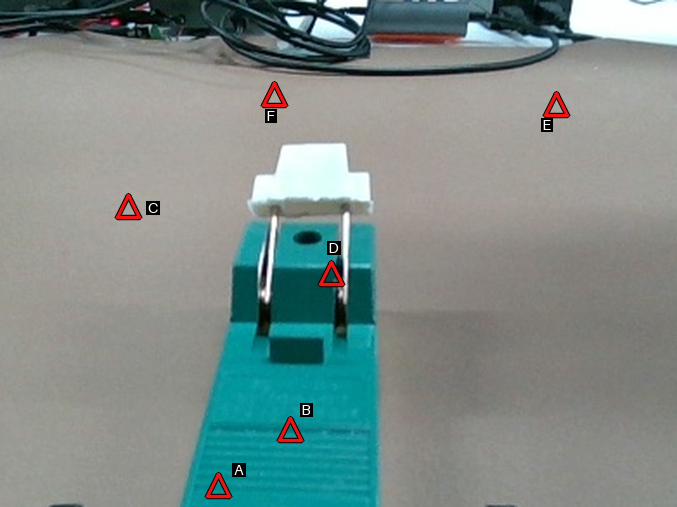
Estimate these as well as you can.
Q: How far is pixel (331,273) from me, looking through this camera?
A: 19.0 cm
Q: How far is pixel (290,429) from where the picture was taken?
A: 15.8 cm
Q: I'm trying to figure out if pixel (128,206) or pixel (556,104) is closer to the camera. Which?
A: pixel (128,206)
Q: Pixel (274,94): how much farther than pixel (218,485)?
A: 33.7 cm
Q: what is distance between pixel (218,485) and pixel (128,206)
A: 21.4 cm
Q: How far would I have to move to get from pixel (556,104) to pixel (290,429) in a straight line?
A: 36.9 cm
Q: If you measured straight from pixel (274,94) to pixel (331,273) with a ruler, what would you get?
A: 31.7 cm
